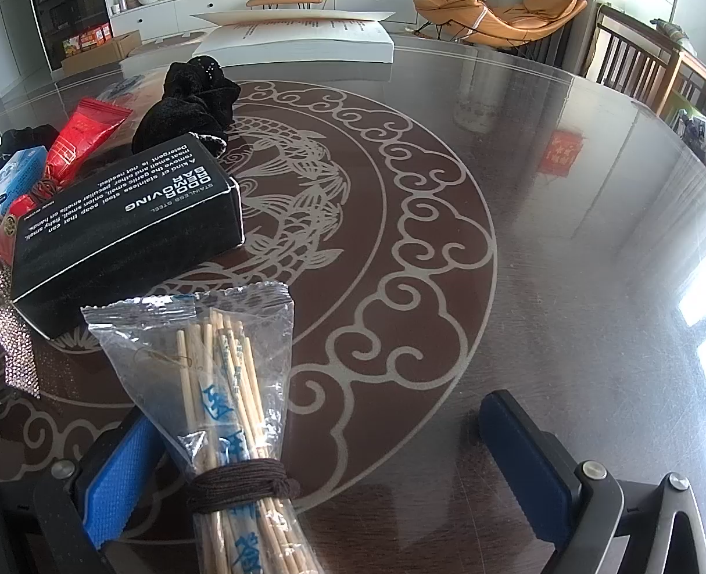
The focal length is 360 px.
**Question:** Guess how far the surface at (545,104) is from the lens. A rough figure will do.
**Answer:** Approx. 298 millimeters.

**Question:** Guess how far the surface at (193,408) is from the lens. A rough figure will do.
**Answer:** Approx. 83 millimeters.

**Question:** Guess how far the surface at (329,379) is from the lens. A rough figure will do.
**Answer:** Approx. 123 millimeters.

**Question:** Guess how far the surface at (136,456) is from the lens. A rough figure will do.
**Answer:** Approx. 78 millimeters.

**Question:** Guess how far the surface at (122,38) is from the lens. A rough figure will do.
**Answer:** Approx. 1812 millimeters.

